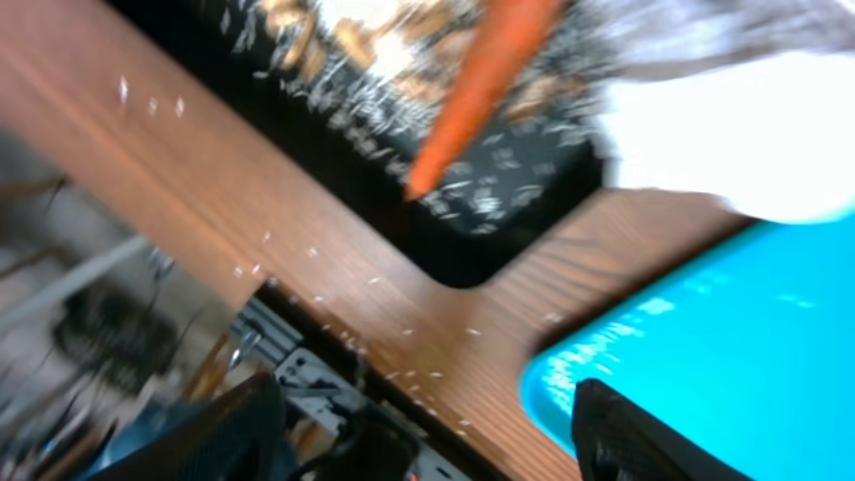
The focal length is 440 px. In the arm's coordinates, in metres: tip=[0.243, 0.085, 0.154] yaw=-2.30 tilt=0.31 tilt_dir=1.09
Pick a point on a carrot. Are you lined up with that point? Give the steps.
Carrot: at (517, 22)
Where the gripper would land: (518, 159)
Error right in the image ≈ -0.004 m
Error up in the image ≈ 0.066 m
Image right, in the arm's axes = (cos(yaw), sin(yaw)) = (cos(-2.30), sin(-2.30)) = (-0.666, -0.746)
Image up, in the arm's axes = (-sin(yaw), cos(yaw)) = (0.746, -0.666)
Move = error right × image right + error up × image up = -0.004 × (-0.666, -0.746) + 0.066 × (0.746, -0.666) = (0.052, -0.041) m
New position = tip + move = (0.243, 0.085) + (0.052, -0.041) = (0.295, 0.044) m
Distance to move = √(0.052² + (-0.041)²) = 0.066 m
Lined up (within 0.02 m)? 0.066 ≥ 0.02, so no
